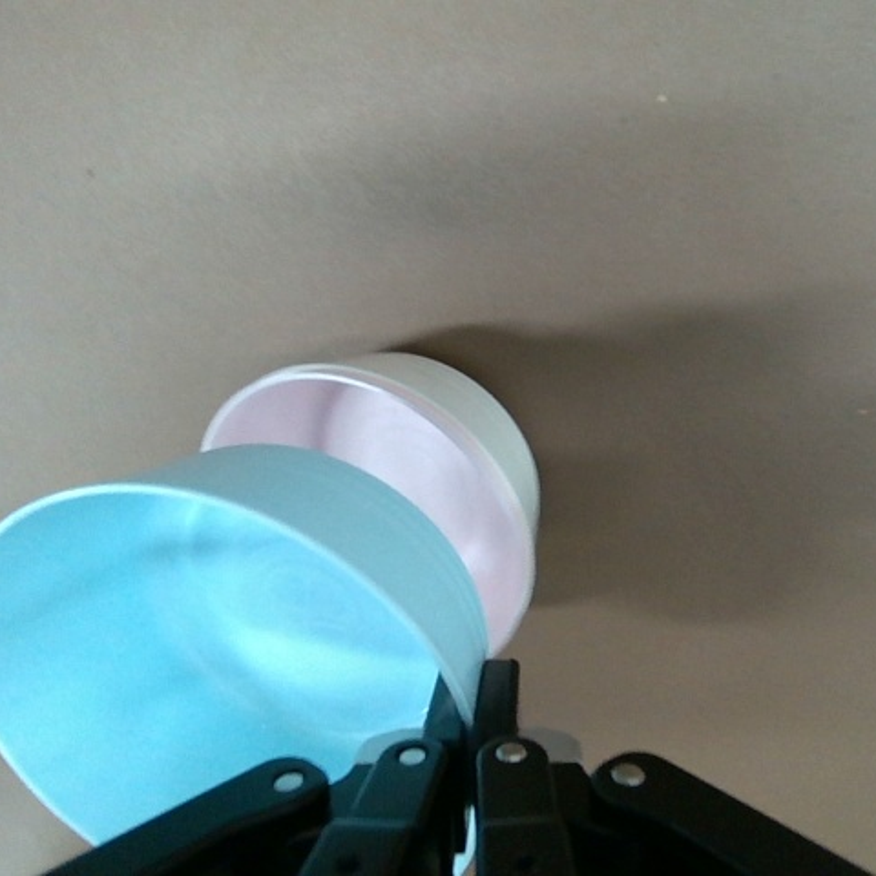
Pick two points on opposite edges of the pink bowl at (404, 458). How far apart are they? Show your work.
True span ~ 10.4 cm
Edges: (275, 371), (535, 555)
Apparent span = sqrt((535 - 275)**2 + (555 - 371)**2) = 319 px
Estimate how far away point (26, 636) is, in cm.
15.8
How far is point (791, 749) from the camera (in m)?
0.280
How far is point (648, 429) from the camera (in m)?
0.240
